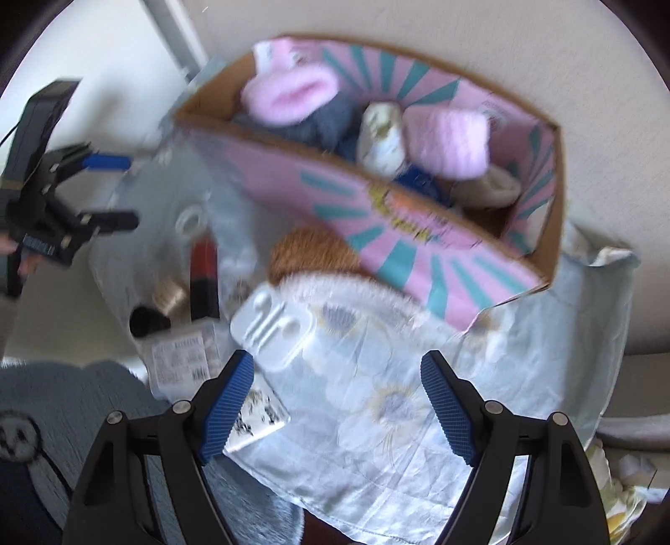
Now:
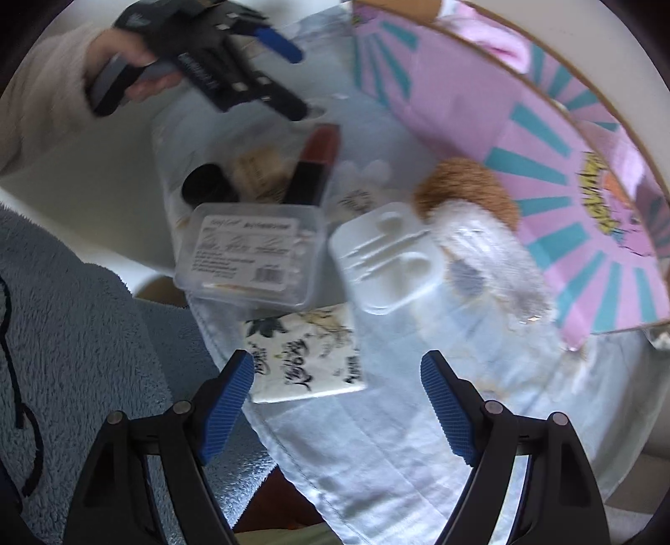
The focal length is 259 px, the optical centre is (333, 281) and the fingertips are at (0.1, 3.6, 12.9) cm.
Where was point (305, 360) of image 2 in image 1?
[244, 417]
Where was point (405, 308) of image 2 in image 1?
[298, 357]
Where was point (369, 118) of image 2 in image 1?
[231, 207]
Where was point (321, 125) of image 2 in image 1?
[197, 238]
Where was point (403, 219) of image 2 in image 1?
[270, 296]
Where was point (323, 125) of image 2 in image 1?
[198, 238]
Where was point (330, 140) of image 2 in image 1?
[205, 251]
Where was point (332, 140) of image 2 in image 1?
[208, 250]
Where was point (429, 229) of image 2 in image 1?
[285, 300]
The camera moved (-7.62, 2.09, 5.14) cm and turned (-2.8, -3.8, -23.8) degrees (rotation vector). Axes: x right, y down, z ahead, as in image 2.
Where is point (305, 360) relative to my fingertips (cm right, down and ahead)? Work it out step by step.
Match in image 1: (244, 417)
Lens distortion: too large to triangulate
Estimated depth ≈ 12.9 cm
Right of the camera ≈ -1.4 cm
Down from the camera ≈ 4.1 cm
From the fingertips = (right, down, depth) − fingertips = (-1.4, 4.1, 12.9) − (0.1, 3.6, 12.9) = (-1.5, 0.5, 0.0) cm
Is that point where the fingertips would close? yes
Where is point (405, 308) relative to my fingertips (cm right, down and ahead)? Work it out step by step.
Match in image 1: (298, 357)
Lens distortion: small
Corrected for the turn = (298, 357) rotated by (2.8, 3.8, 23.8) degrees = (291, 327)
Shift in x = 291 − 405 = -114 px
Pixels from centre = 291 − 333 = -42 px
Depth = (focal length × move right − pixels from centre × move ahead) ÷ shift = (259 × (-7.62) − (-42) × 5.14) ÷ (-114) = (-1973.58 − (-215.88)) ÷ (-114) = -1757.7 ÷ (-114) = 15.4 cm
Right of the camera ≈ 4.4 cm
Down from the camera ≈ 1.7 cm
From the fingertips = (right, down, depth) − fingertips = (4.4, 1.7, 15.4) − (0.1, 3.6, 12.9) = (4.3, -1.9, 2.5) cm
Is that point where the fingertips would close? no
